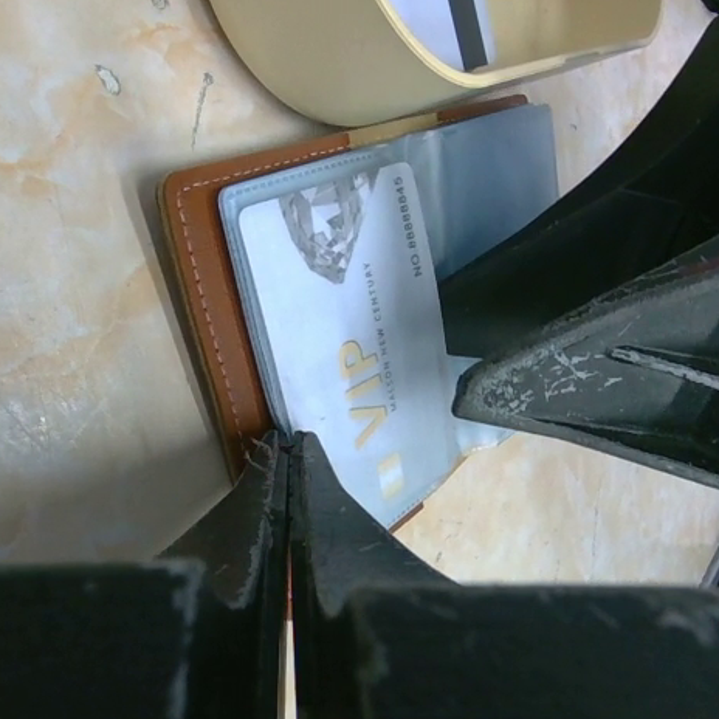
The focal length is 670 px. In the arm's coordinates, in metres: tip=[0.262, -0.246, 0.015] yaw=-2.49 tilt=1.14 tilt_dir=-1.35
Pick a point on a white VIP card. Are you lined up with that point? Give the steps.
White VIP card: at (333, 237)
Spot straight below the gripper: (264, 447)
Gap right in the image ≈ 0.006 m
Gap up in the image ≈ 0.047 m
Image right, in the arm's axes = (cos(yaw), sin(yaw)) = (cos(-2.49), sin(-2.49)) = (-0.795, -0.606)
Image up, in the arm's axes = (-sin(yaw), cos(yaw)) = (0.606, -0.795)
Move = gap right * image right + gap up * image up = 0.006 * (-0.795, -0.606) + 0.047 * (0.606, -0.795) = (0.024, -0.041) m
New position = tip + move = (0.262, -0.246) + (0.024, -0.041) = (0.286, -0.287) m
Length of the move = sqrt(0.024^2 + (-0.041)^2) = 0.048 m
Lined up (within 0.02 m)? 0.048 >= 0.02, so no
